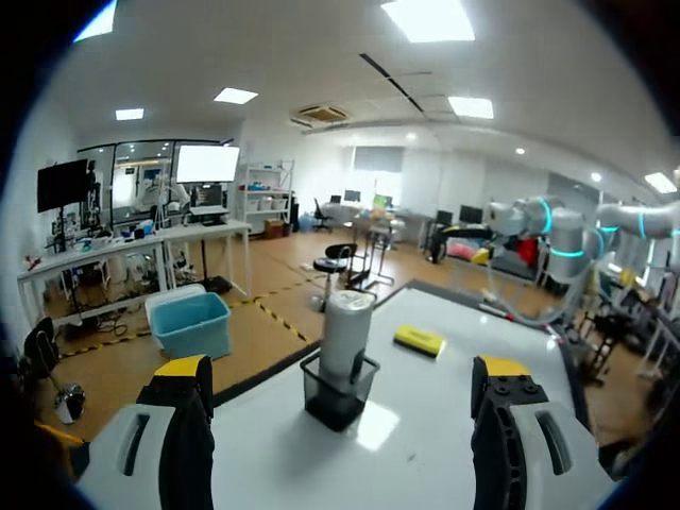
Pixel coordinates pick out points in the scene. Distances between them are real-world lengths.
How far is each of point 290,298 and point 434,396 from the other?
80.19 inches

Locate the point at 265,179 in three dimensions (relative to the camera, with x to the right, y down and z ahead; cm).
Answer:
(-178.4, -186.4, 452.7)

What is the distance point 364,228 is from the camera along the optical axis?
229.1 centimetres

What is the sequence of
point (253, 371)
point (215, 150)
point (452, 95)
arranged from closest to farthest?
point (253, 371) < point (215, 150) < point (452, 95)

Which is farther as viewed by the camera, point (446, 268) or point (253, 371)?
point (446, 268)

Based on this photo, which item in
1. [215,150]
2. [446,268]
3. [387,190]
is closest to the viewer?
[215,150]

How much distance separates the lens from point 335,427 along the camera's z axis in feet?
0.811

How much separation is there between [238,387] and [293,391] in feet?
0.308

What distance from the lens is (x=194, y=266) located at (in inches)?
109.48

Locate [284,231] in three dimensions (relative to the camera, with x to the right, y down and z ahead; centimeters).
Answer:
(-129.7, -67.5, 461.3)

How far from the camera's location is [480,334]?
0.518m

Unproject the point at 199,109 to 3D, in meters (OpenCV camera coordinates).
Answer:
(-2.752, -2.882, 2.812)

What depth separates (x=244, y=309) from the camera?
1.878 metres

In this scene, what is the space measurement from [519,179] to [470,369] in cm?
470.0

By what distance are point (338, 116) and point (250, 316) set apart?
3.845 meters

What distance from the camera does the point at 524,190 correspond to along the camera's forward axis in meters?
3.255

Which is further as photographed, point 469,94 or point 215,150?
point 469,94

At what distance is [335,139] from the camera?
16.494 ft

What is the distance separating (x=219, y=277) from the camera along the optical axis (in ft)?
7.432

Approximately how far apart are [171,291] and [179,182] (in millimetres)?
984

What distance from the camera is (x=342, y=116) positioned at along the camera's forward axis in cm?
367.4

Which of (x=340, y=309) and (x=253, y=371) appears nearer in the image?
(x=340, y=309)

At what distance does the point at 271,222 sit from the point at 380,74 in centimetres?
334.2
